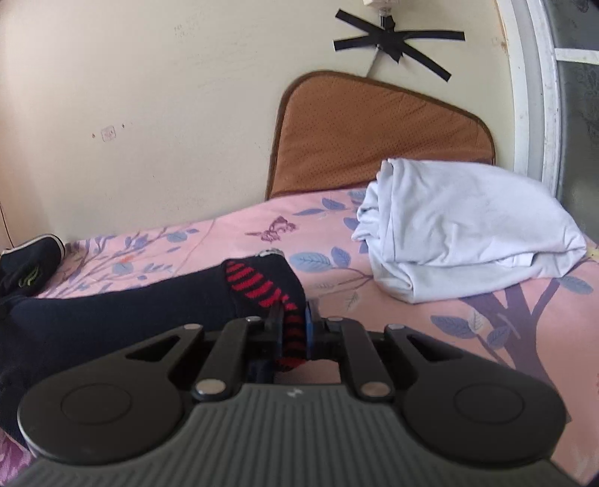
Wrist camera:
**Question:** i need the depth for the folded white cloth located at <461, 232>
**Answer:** 21 cm

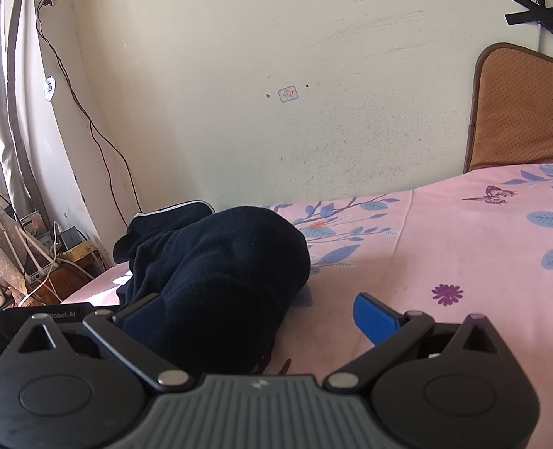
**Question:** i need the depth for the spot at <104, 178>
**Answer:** 82 cm

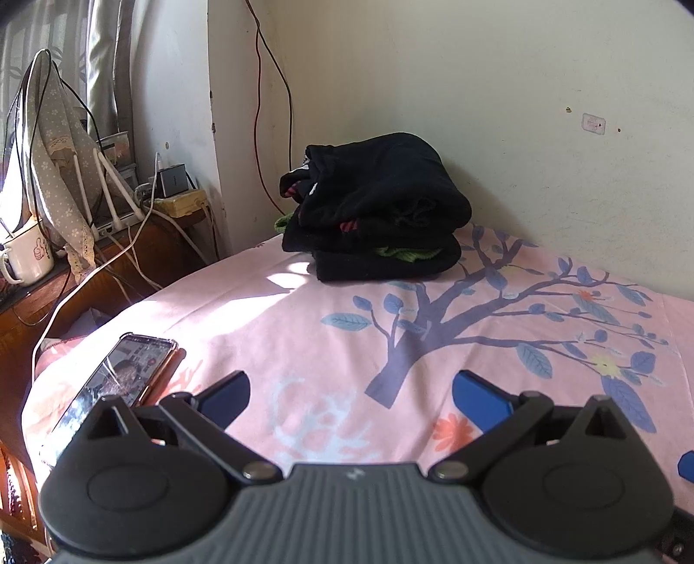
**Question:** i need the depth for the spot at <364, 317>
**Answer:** 30 cm

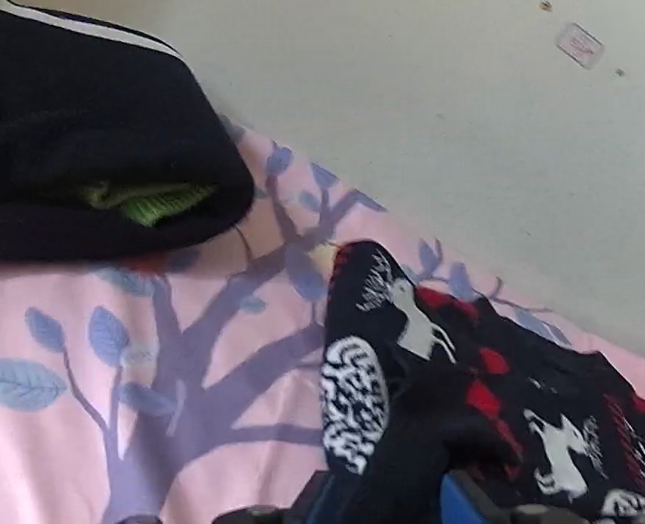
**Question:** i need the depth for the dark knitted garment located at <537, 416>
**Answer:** 29 cm

